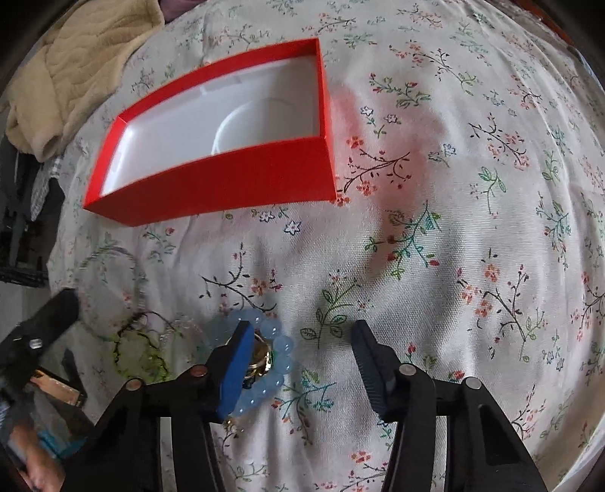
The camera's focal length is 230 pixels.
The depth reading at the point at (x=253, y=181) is 10.7 cm.
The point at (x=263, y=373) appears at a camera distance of 12.4 cm.
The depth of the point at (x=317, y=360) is 12.1 cm.
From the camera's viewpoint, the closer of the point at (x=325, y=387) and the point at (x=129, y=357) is the point at (x=325, y=387).
